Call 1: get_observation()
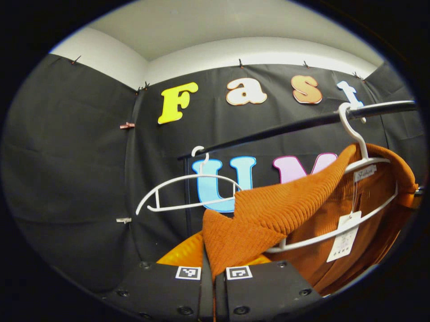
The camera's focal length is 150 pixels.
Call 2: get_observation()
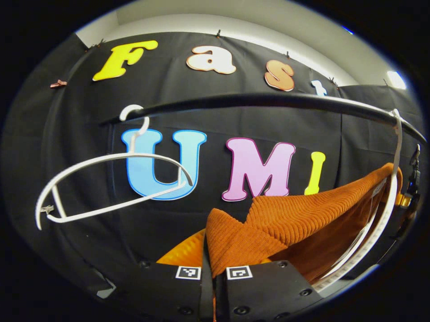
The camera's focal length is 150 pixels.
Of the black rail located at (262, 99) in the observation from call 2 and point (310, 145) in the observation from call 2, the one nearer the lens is the black rail located at (262, 99) in the observation from call 2.
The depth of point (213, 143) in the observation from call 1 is 77cm.
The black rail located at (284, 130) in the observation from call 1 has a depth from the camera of 22cm.
